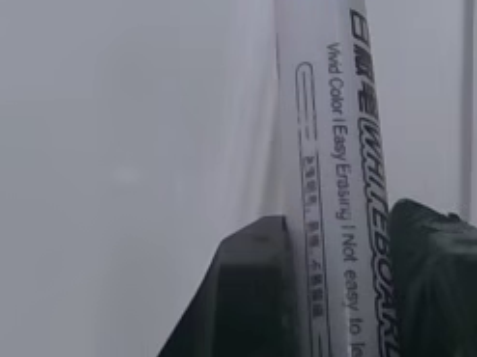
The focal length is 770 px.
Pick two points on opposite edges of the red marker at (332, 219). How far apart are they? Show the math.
Real size ~ 1.2 cm
Edge pixels: (289, 222), (387, 217)
Size in pixels = sqrt((387 - 289)**2 + (222 - 217)**2) = 98 px
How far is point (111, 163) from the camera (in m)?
0.17
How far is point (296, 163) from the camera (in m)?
0.10
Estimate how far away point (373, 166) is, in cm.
9.3
